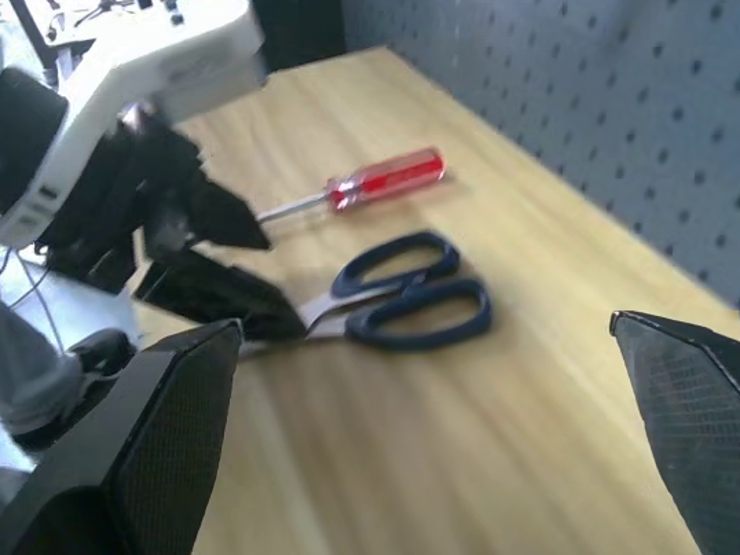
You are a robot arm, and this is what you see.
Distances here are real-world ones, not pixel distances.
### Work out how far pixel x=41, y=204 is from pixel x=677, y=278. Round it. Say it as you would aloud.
twelve inches

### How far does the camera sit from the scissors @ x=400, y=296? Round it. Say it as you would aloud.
twelve inches

